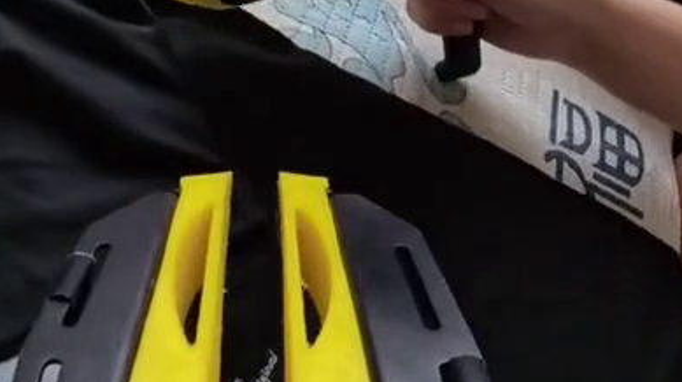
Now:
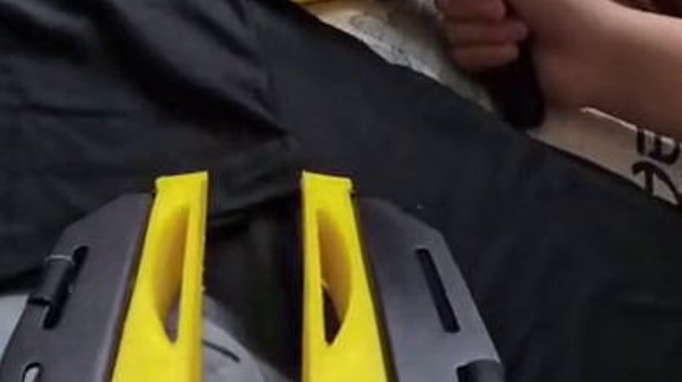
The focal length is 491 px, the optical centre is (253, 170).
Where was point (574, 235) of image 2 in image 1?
[482, 237]
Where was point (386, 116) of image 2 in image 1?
[302, 119]
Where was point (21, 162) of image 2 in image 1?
out of view
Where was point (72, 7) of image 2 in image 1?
out of view
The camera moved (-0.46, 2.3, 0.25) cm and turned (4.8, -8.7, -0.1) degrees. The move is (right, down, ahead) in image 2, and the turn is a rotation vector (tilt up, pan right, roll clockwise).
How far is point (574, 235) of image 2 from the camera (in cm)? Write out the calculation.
Match in image 1: (482, 237)
Lens distortion: too large to triangulate
Depth ≈ 22.3 cm
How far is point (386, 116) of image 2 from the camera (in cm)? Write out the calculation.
Match in image 1: (302, 119)
Lens distortion: small
With the camera's turn undone = (302, 119) rotated by (-4.8, 8.7, 0.1) degrees = (379, 160)
Disparity in y = 160 − 116 = 44 px
Pixels from centre = 160 − 170 = -10 px
Depth = (focal length × move down − pixels from centre × move ahead) ÷ disparity = (491 × 2.3 − (-10) × 0.25) ÷ 44 = (1129.3 − (-2.5)) ÷ 44 = 1131.8 ÷ 44 = 25.7 cm
